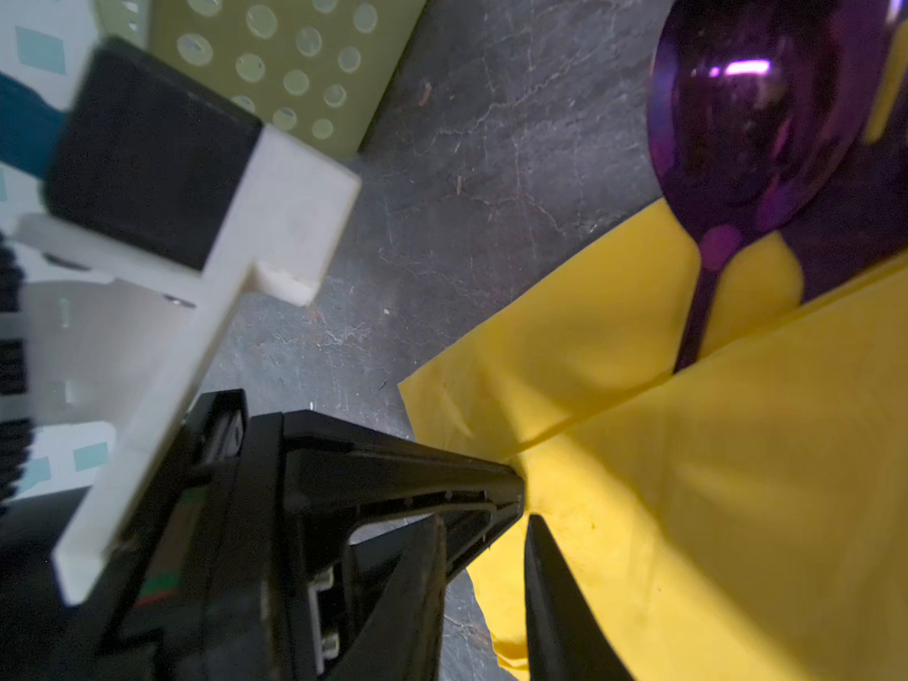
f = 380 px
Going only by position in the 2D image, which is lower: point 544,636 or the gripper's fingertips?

point 544,636

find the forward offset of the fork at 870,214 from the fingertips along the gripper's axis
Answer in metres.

0.014

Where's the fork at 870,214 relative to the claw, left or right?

right

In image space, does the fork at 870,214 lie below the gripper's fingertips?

no

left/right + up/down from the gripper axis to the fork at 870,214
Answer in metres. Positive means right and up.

0.078, 0.072

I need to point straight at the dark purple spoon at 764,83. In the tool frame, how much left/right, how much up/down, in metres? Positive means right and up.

0.060, 0.094

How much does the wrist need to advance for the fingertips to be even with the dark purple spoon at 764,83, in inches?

1.2

